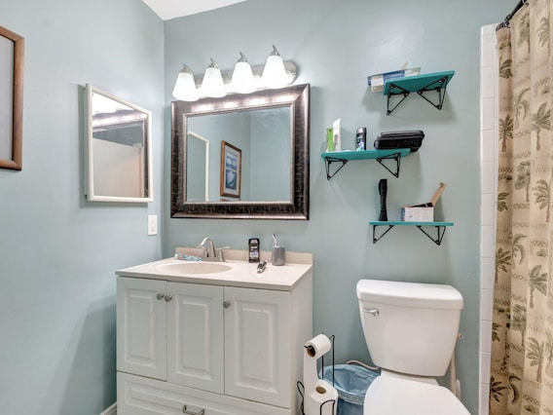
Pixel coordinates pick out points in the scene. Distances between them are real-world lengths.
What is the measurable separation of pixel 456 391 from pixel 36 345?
1.91 metres

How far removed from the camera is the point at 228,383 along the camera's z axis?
3.92 feet

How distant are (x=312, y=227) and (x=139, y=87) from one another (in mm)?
1377

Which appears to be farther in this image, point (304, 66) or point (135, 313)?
point (304, 66)

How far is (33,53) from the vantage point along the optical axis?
3.76 feet

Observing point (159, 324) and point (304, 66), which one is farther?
point (304, 66)

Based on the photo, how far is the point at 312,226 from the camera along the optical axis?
5.11ft

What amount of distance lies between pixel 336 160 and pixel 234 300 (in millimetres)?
908

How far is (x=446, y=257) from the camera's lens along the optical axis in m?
1.35

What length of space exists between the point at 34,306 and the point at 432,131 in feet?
6.63

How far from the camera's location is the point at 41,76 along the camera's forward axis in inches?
46.3

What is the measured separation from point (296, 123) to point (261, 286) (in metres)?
0.95

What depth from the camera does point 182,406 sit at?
1269 millimetres

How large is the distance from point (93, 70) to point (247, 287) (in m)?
1.36

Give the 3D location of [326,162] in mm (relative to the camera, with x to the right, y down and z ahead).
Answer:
(285, -256, 1509)

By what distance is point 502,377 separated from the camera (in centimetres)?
121

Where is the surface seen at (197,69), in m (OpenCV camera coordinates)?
(-0.53, -0.92, 1.80)

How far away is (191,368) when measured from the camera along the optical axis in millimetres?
1249

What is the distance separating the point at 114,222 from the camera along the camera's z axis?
4.96ft

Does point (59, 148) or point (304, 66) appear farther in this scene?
point (304, 66)

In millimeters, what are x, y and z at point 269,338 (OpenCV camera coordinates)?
(-31, 561, 1147)
